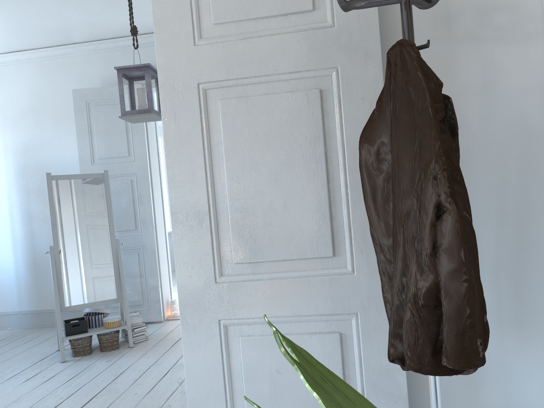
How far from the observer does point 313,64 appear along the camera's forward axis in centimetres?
137

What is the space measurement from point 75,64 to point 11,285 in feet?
7.84

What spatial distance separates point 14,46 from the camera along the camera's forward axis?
4.58 meters

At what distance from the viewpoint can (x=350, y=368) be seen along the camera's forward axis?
4.58 ft

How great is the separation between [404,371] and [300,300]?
361mm

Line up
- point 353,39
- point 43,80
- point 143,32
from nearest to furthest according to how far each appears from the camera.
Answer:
point 353,39, point 143,32, point 43,80

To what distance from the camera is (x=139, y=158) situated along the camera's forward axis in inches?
181

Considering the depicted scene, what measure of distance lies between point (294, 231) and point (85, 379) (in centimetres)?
253

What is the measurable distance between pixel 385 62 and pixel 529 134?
0.47 m

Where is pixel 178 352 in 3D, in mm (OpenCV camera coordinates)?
(-727, 1085, 3655)

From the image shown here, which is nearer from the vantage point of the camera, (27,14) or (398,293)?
(398,293)

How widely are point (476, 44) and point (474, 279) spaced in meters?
0.78

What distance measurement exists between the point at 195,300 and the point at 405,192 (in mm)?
756

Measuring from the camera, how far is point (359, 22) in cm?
135

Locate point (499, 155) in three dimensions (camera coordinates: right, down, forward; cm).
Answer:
(67, -17, 139)

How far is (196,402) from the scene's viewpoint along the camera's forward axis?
1.45 meters

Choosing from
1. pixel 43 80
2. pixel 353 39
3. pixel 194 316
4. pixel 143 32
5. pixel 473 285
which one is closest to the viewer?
pixel 473 285

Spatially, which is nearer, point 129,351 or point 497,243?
point 497,243

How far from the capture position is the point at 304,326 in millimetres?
1409

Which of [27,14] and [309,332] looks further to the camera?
[27,14]

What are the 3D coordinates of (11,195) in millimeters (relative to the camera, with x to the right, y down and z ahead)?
(-2704, -176, 4898)

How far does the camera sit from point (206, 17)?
4.63 feet

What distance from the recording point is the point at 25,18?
397 centimetres
